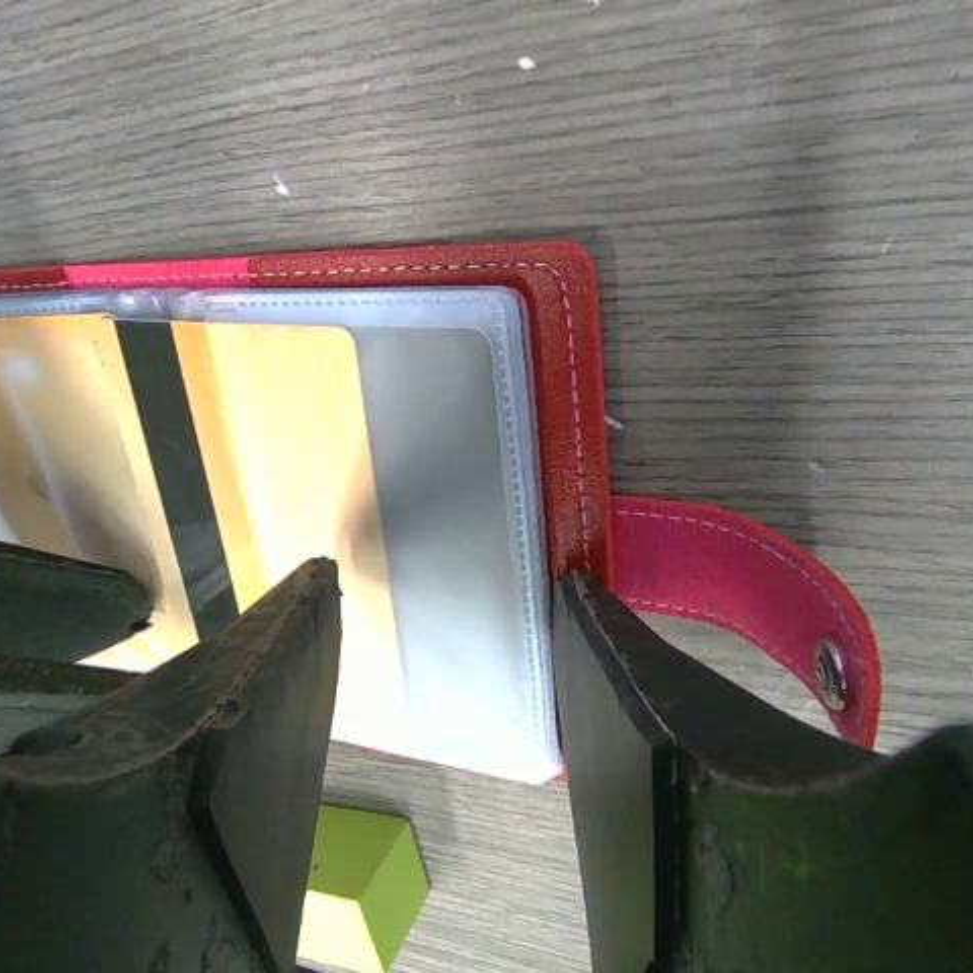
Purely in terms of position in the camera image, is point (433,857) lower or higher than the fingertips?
Lower.
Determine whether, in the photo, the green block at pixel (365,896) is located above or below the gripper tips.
Below.
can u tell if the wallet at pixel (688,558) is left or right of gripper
Right.
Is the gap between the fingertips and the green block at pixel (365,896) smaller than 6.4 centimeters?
Nope.
